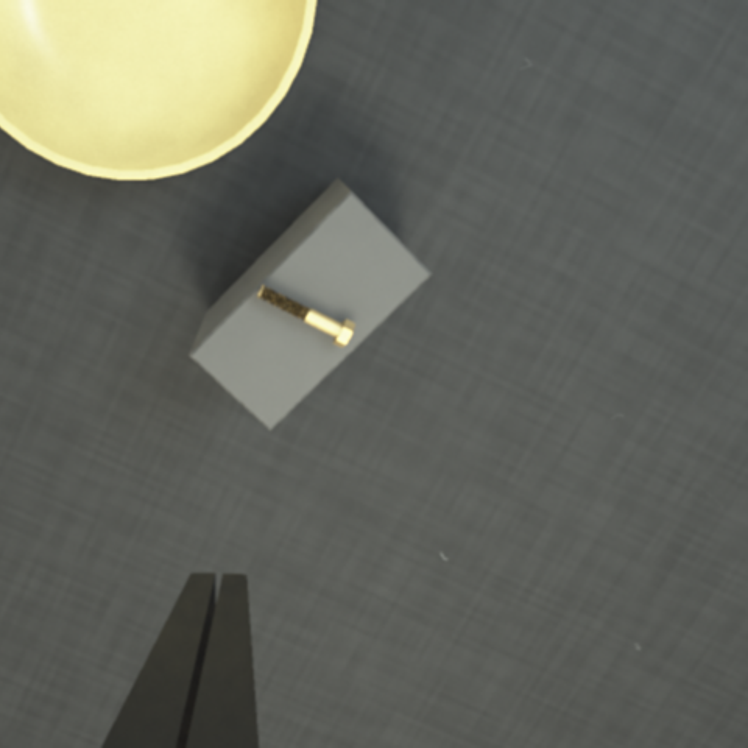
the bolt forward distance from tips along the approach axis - 17.3 centimeters.
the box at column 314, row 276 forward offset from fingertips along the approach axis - 18.0 centimeters.
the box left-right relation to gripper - Right.
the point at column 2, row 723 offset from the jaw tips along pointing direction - 24.3 centimeters.
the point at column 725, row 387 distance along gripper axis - 25.7 centimeters.
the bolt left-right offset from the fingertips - 1.3 centimeters to the right.
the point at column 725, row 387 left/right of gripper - Right.
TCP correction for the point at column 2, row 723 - 12.8 centimeters to the left, 21.5 centimeters down.
